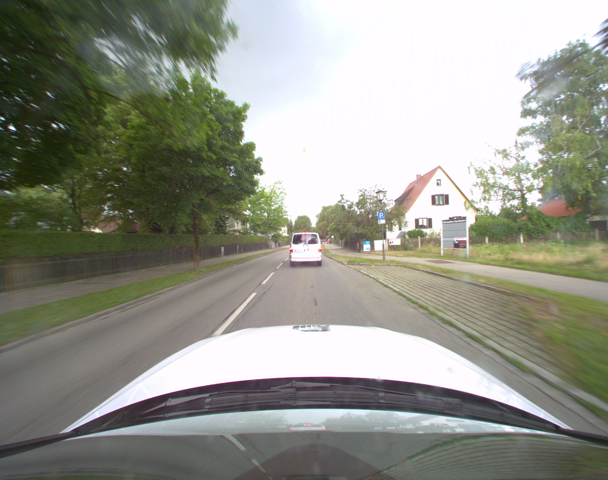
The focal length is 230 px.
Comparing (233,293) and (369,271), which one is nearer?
(233,293)

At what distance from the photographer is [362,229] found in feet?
68.3

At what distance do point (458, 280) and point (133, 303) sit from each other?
9.63 m

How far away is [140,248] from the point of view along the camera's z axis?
504 inches

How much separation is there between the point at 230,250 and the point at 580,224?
32620 mm

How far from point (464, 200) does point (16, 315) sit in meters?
33.7

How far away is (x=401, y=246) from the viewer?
20716 mm

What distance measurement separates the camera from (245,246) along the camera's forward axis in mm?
29885

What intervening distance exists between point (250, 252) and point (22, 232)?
22441mm

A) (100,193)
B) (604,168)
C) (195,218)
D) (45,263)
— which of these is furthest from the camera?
(604,168)

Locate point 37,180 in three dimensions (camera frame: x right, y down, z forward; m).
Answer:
(-11.76, -2.50, 9.88)

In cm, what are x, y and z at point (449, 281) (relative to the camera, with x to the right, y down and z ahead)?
(455, 135, 732)

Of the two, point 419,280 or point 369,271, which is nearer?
point 419,280

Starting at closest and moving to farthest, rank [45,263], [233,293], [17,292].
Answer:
[233,293]
[17,292]
[45,263]

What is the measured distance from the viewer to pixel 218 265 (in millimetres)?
15322

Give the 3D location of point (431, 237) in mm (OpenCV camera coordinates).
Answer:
(11169, -122, 20643)

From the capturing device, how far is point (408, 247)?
2043cm

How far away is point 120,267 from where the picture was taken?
11481 mm

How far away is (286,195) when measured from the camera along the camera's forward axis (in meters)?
42.6

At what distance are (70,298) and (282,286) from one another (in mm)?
6472

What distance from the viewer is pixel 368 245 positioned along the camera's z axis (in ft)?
68.3

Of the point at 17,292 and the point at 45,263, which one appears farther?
the point at 45,263

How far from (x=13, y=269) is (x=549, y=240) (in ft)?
96.9
